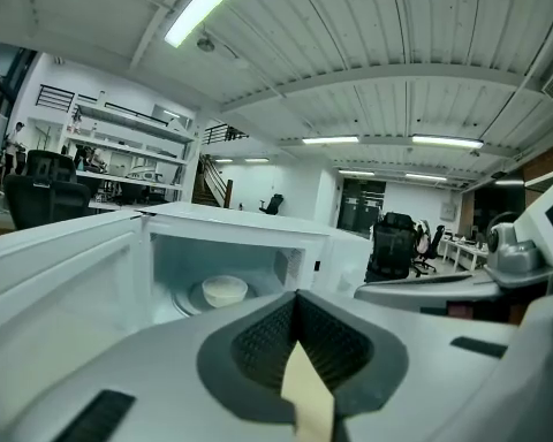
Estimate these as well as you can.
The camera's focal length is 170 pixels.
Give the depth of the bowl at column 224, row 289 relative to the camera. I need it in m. 0.38 m
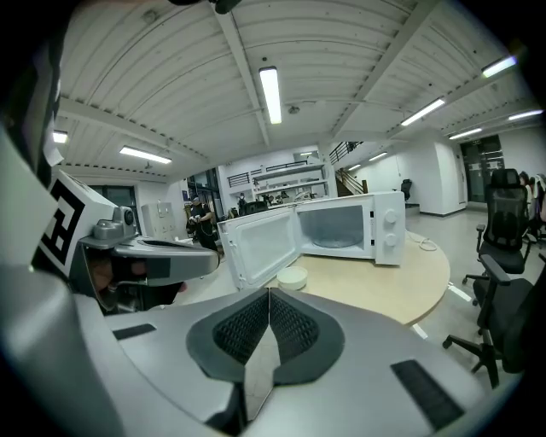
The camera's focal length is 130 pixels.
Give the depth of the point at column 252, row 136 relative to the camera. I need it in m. 2.90 m
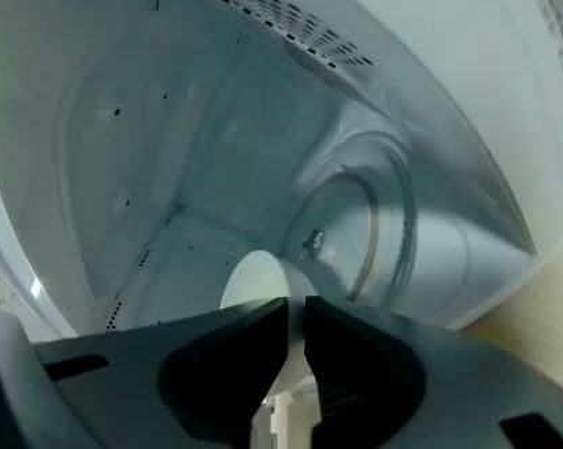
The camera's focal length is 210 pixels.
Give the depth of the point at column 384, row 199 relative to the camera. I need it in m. 0.16 m
